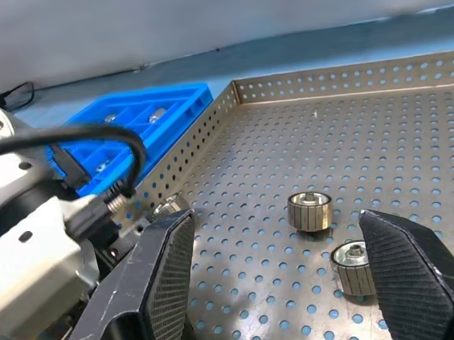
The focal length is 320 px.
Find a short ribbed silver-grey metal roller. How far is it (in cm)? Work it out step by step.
Position in the image: (311, 210)
Edges: (288, 211), (332, 211)
Span in pixels = 332 − 288 = 44 px
Real span ≈ 3.4 cm
Depth = focal length × real span / span in pixels = 320 × 3.4 / 44 = 24.7 cm
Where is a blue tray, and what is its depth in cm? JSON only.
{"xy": [137, 108], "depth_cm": 50.2}
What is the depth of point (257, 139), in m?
0.39
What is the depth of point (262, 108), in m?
0.45
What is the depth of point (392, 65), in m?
0.37
